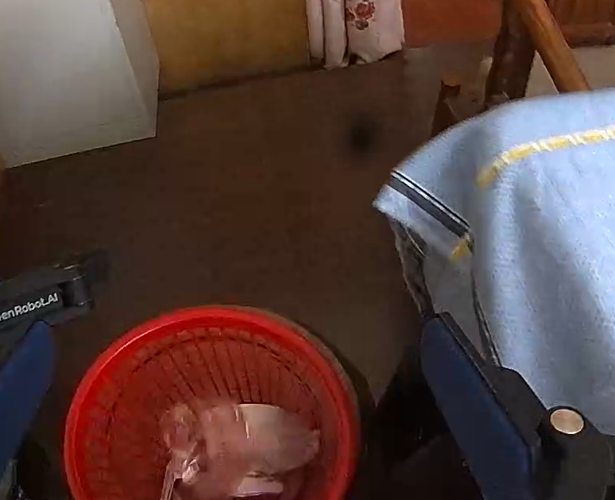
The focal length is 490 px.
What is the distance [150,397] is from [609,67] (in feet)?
2.530

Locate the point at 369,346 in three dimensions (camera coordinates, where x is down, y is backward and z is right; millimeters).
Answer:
(190, -951, 123)

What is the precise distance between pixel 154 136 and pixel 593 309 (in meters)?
1.325

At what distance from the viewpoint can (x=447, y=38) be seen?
176.3 centimetres

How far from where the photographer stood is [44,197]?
118.6cm

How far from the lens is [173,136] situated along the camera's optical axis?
1314 mm

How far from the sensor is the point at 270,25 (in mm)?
1491

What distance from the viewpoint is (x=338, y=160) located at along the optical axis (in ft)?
4.088

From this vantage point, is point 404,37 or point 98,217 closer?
point 98,217

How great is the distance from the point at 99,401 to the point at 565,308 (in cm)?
32.1

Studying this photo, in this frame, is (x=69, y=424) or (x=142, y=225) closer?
(x=69, y=424)

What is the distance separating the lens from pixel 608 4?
64.5 centimetres

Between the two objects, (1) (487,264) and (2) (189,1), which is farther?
(2) (189,1)

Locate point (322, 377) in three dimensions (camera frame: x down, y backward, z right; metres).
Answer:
(0.091, -0.342, 0.012)

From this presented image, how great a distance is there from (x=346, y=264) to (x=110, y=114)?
2.451 feet

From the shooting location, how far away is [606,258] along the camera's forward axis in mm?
162

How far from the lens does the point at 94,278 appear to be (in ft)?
0.721

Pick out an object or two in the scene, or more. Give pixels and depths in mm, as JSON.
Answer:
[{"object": "bag", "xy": [230, 465], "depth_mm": 395}]
